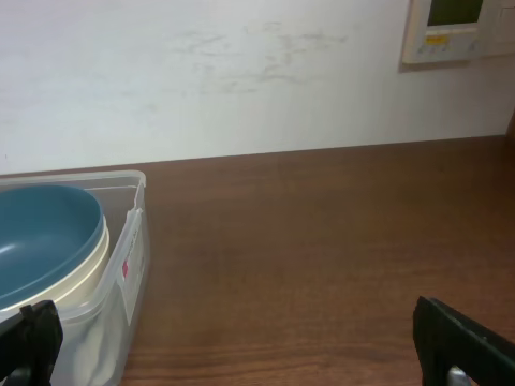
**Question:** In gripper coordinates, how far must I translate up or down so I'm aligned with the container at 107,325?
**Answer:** 0.114m down

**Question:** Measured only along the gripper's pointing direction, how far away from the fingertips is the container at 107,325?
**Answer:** 0.109m

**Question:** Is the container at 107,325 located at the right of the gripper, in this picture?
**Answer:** no

